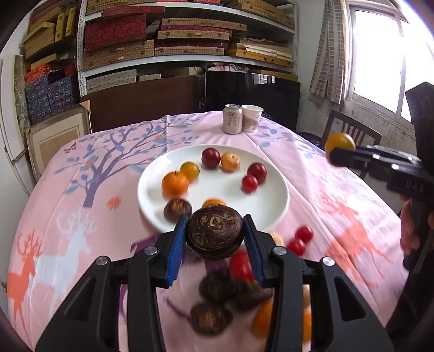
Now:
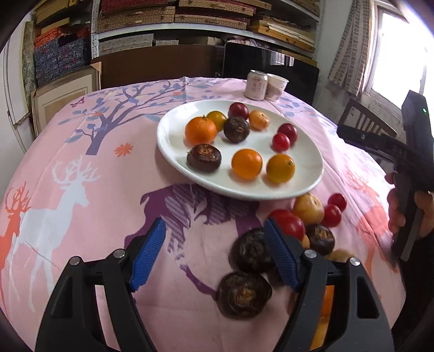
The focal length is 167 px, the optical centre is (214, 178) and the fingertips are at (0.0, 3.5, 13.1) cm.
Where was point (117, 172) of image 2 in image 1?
[110, 224]
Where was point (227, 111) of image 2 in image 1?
[201, 158]
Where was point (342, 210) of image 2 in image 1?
[308, 241]
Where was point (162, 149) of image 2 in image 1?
[141, 206]
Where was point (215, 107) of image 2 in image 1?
[189, 156]
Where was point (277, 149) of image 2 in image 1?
[246, 190]
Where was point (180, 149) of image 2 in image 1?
[159, 202]
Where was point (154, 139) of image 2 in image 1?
[136, 195]
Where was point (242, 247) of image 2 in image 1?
[205, 284]
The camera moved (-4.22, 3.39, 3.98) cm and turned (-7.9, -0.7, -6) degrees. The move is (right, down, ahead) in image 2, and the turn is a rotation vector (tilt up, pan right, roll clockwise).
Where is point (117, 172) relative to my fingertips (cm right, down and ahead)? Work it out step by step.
In image 1: (110, 224)
Lens distortion: too large to triangulate
Depth ≈ 19.8 cm
Right of the camera ≈ -13.1 cm
Down from the camera ≈ -0.8 cm
Offset = (right, down, depth) - fingertips = (-13.1, -0.8, 19.8) - (0.0, 3.5, 13.1) = (-13.1, -4.3, 6.7) cm
Between the fingers? no
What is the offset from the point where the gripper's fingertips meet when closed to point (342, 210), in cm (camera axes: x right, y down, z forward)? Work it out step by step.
In image 1: (308, 241)
Lens distortion: too large to triangulate
Depth ≈ 17.8 cm
Right of the camera ≈ 17.7 cm
Down from the camera ≈ 4.5 cm
Offset = (right, down, depth) - fingertips = (17.7, 4.5, 17.8) - (0.0, 3.5, 13.1) = (17.7, 1.0, 4.7) cm
Between the fingers? no
